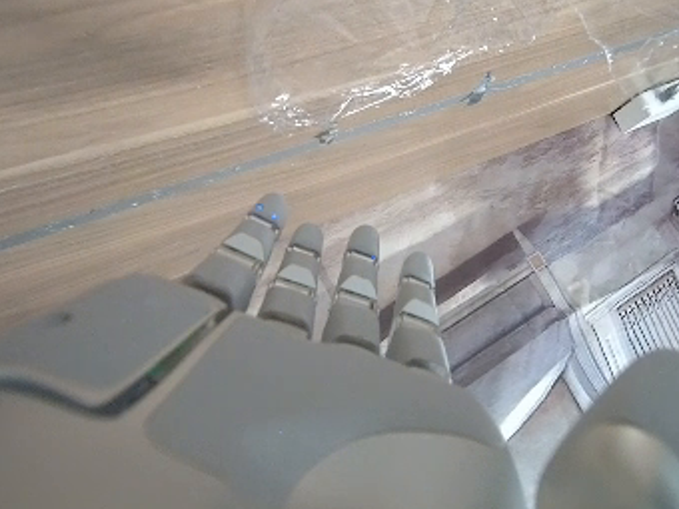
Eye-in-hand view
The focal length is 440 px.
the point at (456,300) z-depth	64.2 cm
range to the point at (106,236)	39.3 cm
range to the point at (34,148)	25.4 cm
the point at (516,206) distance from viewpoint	70.4 cm
